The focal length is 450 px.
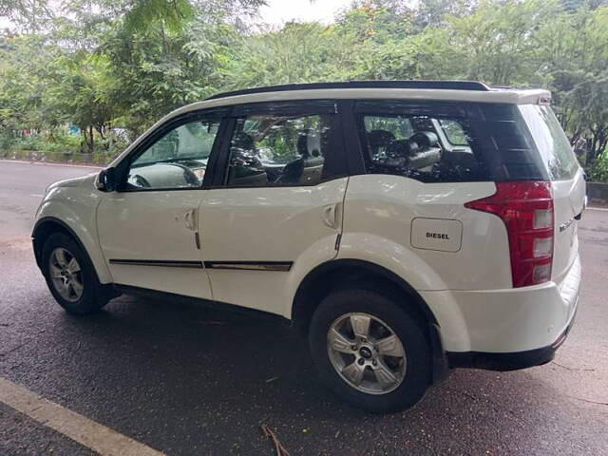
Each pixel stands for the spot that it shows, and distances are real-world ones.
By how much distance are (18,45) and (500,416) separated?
24.3 metres

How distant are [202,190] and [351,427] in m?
1.74

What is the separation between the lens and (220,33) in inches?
566

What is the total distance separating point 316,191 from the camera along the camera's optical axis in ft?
8.65

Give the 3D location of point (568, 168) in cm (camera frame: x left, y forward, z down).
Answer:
(-150, 258, -34)

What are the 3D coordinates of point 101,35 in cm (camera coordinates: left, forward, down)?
(582, 1305, -552)

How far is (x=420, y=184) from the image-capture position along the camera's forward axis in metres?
2.34

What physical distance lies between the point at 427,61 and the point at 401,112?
31.7 ft

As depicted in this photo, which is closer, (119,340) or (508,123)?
(508,123)

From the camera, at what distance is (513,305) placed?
221cm

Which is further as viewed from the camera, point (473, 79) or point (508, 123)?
point (473, 79)

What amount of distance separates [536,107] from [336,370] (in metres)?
1.85

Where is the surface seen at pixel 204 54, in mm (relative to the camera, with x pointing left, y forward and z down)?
(2953, 13531, -5156)

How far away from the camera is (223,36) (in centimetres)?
1445

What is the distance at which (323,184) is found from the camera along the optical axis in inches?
104

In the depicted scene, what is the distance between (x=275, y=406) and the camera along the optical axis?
2.70 meters

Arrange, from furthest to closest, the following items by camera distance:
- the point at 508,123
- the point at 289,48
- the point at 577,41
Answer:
the point at 289,48, the point at 577,41, the point at 508,123

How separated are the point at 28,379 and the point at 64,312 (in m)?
1.13

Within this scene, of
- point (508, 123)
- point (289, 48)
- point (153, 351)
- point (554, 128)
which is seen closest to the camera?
point (508, 123)

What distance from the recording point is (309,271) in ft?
8.76

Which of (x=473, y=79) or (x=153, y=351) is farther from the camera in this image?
(x=473, y=79)

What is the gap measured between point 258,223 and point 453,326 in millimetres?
1268

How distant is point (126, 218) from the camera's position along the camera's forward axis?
11.2 feet
